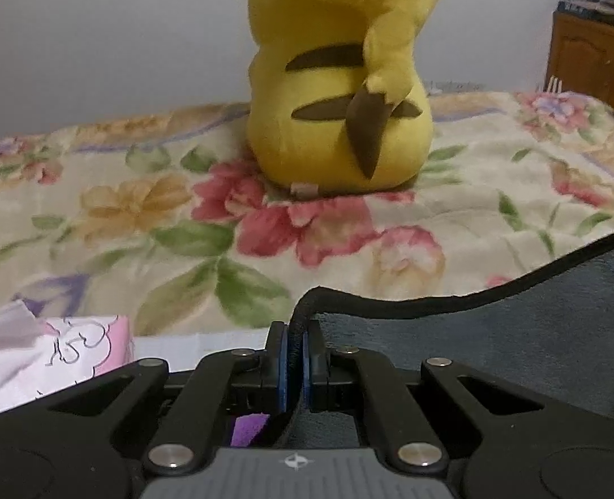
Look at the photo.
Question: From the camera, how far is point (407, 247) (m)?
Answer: 0.423 m

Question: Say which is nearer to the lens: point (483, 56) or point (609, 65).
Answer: point (609, 65)

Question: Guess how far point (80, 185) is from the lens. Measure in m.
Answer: 0.511 m

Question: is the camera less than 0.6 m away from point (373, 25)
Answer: yes

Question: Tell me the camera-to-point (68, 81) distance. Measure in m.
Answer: 1.219 m

